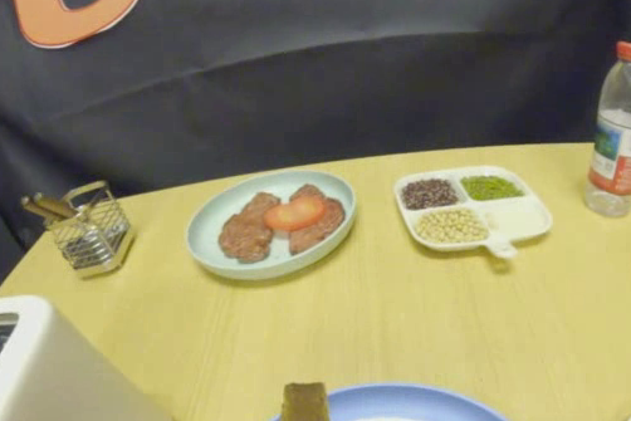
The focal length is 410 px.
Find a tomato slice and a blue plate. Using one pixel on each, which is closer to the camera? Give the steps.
Tomato slice: pixel (289, 216), depth ≈ 46.2 cm
Blue plate: pixel (385, 411), depth ≈ 25.3 cm
Depths: 25.3 < 46.2
Answer: blue plate
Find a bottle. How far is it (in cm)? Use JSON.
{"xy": [625, 116], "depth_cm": 30.0}
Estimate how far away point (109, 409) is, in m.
0.197
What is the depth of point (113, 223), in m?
0.491
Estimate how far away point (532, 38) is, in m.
0.535
